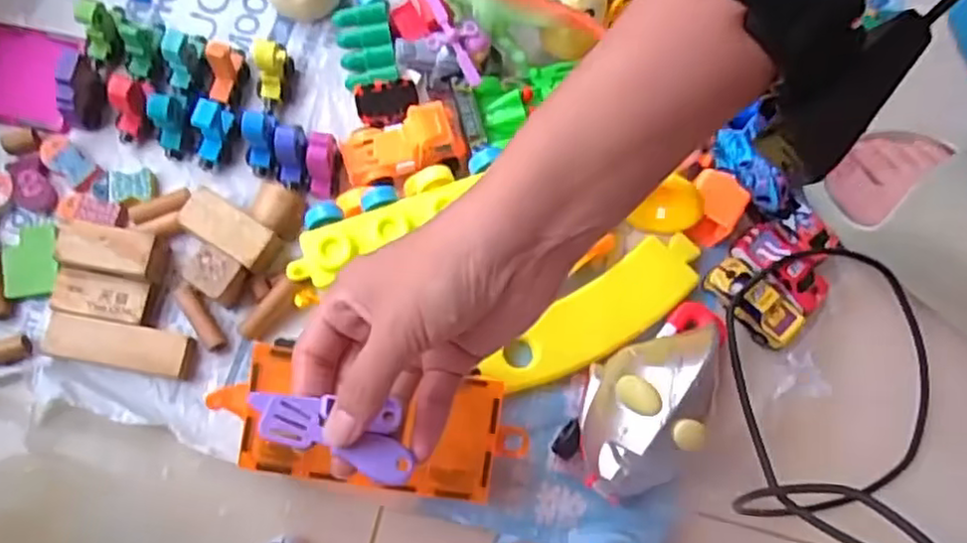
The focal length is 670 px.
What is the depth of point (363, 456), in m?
0.281
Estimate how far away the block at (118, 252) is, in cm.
44.4
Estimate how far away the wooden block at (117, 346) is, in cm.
43.9
